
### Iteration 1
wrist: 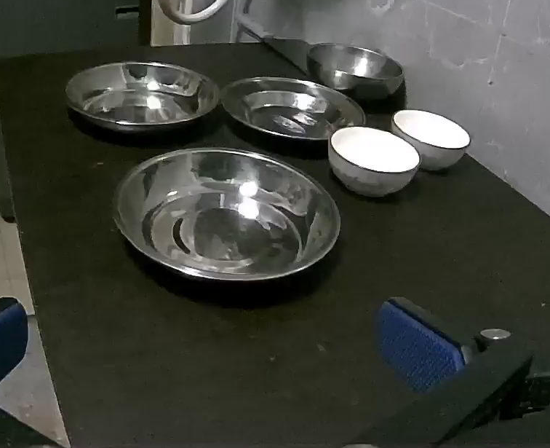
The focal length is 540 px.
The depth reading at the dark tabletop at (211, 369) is 309 mm.
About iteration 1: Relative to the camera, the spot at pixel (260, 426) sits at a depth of 283 mm.

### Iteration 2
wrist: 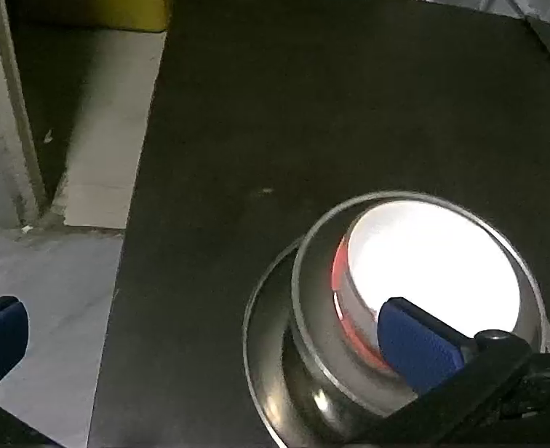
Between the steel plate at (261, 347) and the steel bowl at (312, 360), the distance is 31 mm.
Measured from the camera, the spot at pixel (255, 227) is 329 mm away.
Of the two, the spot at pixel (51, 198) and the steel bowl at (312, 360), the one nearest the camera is the steel bowl at (312, 360).
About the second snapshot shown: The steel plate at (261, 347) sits 246 mm from the camera.
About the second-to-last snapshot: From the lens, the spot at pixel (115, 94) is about 564 mm away.
